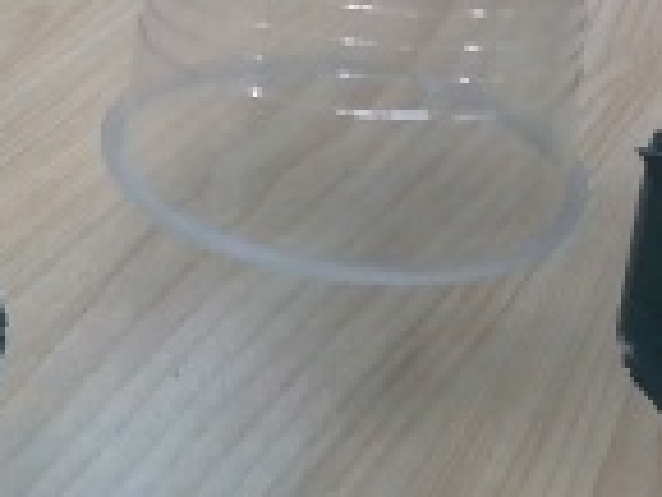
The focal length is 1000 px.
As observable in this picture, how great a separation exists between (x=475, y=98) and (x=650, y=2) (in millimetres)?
265

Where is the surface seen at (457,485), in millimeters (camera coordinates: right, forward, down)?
(24, 205, 46)

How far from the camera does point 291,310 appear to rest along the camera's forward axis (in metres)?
0.234

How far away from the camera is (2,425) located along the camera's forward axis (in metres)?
0.203

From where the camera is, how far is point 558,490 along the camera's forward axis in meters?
0.207

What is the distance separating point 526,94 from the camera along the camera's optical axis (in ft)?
0.400

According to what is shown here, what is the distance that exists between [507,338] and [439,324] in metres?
0.016

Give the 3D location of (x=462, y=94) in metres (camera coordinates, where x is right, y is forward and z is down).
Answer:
(0.015, 0.116, -0.018)

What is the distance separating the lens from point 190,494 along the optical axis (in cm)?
19.7

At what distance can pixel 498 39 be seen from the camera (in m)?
0.115

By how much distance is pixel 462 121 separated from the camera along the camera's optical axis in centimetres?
11.8

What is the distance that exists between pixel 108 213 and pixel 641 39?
0.622 ft

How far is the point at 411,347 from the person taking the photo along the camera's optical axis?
0.754ft

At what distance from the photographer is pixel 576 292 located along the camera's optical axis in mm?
248

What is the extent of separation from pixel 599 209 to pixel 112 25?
0.159m

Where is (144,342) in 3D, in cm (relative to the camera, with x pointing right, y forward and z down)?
(-4.2, 22.2, 2.1)
